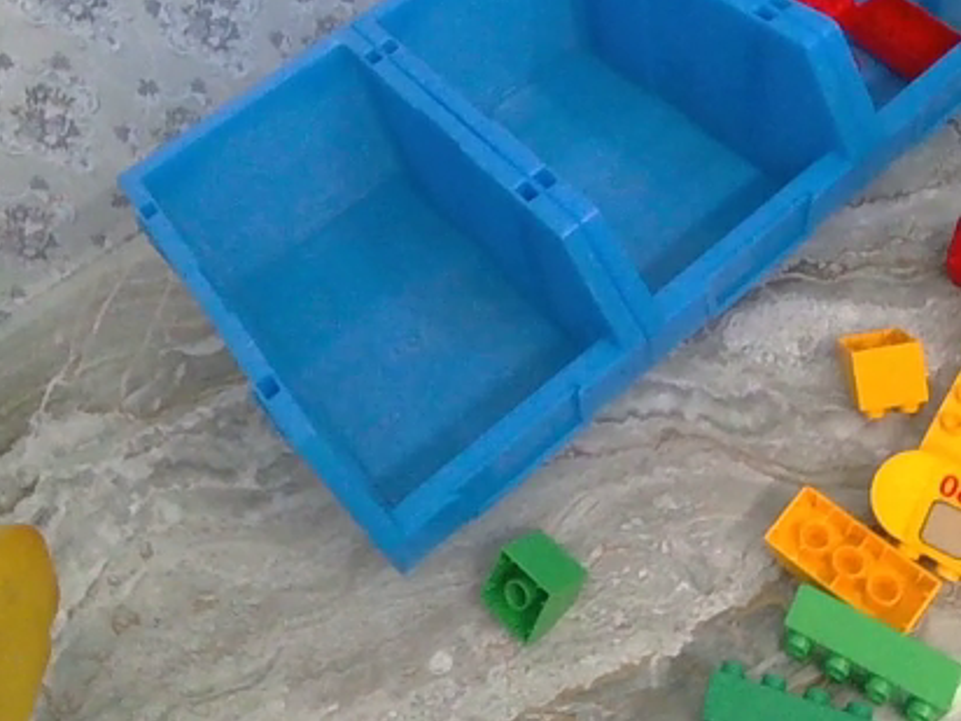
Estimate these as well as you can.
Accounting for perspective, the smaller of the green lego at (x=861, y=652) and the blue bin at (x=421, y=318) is the green lego.
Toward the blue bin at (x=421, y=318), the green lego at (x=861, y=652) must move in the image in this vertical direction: up.
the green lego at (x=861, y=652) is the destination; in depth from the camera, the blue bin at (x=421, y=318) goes closer
